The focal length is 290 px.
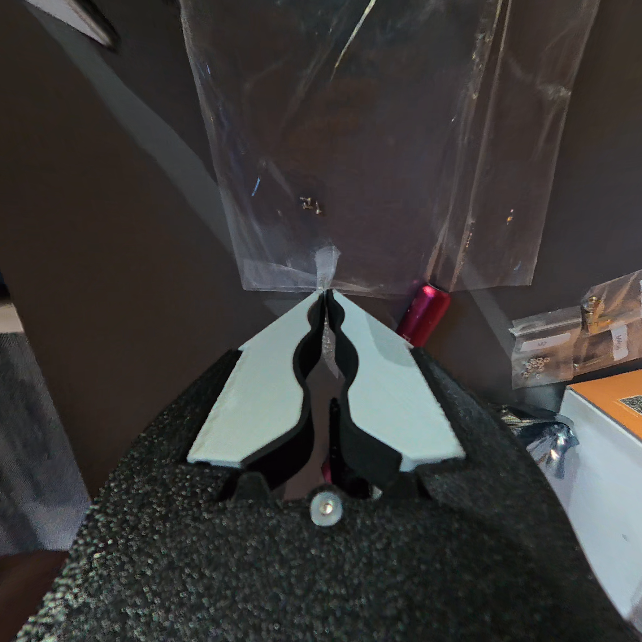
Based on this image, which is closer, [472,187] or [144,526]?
[144,526]

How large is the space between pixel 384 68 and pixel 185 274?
140 mm

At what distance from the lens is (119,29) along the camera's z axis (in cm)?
12.2

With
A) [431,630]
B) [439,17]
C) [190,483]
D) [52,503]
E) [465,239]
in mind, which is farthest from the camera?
[52,503]

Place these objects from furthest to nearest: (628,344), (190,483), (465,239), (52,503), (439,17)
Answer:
(52,503)
(628,344)
(465,239)
(439,17)
(190,483)

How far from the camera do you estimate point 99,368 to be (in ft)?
0.62

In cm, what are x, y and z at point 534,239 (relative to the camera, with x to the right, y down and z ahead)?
(12.4, -4.7, 16.4)

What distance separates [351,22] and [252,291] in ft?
0.43

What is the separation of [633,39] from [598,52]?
0.02 meters

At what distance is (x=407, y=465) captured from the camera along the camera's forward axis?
62 millimetres

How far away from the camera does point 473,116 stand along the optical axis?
13.9cm

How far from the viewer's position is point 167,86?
13.0 cm

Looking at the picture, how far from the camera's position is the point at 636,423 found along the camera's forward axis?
6.64 inches

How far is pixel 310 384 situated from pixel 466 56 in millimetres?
192

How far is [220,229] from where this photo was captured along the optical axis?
0.16 metres

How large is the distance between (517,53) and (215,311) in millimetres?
196

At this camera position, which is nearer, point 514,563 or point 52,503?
point 514,563

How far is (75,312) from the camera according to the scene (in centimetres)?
17.3

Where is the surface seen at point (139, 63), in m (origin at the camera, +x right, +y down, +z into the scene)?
(-0.076, -0.110, 0.127)

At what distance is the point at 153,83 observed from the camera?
0.13 meters

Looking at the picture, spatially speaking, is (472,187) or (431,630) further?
(472,187)

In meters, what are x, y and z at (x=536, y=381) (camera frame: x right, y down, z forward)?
(0.158, 0.044, 0.208)

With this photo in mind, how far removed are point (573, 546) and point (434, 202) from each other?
0.15m
